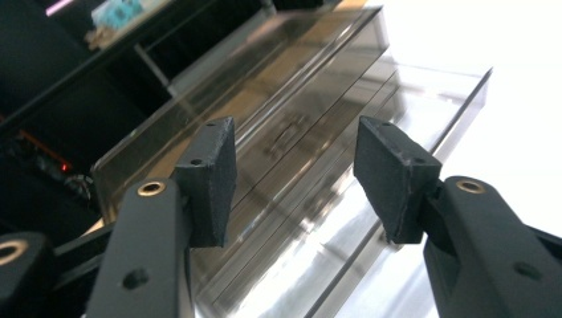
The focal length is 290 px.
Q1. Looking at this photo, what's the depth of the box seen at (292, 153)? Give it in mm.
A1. Roughly 198 mm from the viewpoint.

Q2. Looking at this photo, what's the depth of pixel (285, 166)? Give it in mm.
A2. Roughly 199 mm from the viewpoint.

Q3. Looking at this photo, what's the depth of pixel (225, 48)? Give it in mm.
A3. Roughly 1613 mm from the viewpoint.

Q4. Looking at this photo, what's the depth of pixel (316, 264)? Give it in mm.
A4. Roughly 211 mm from the viewpoint.

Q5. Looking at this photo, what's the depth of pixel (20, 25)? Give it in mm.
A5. Roughly 1124 mm from the viewpoint.

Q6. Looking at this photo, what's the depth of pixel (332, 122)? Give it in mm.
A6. Roughly 214 mm from the viewpoint.

